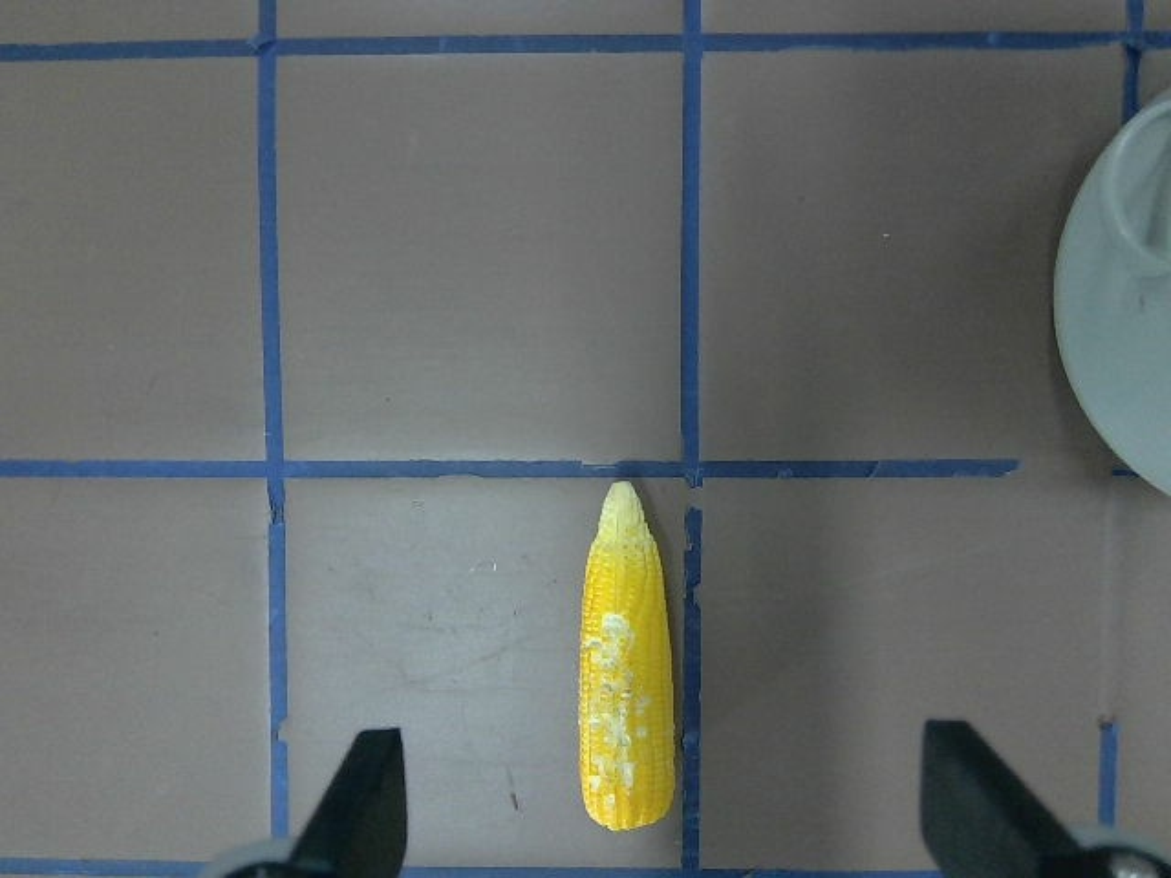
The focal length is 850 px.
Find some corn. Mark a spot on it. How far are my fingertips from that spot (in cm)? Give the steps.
Where the fingertips would meet: pixel (656, 746), depth ≈ 16.0 cm
Corn: pixel (624, 685), depth ≈ 44.6 cm
Forward = object depth - fingertip depth = 44.6 - 16.0 = 28.6 cm
Right of the fingertips ≈ 0.6 cm
Down from the fingertips ≈ 7.0 cm
Distance = √(forward² + right² + down²) = √(28.6² + 0.6² + 7.0²) = 29.5 cm
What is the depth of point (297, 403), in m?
0.48
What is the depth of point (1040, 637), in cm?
48.4
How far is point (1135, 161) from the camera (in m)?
0.36
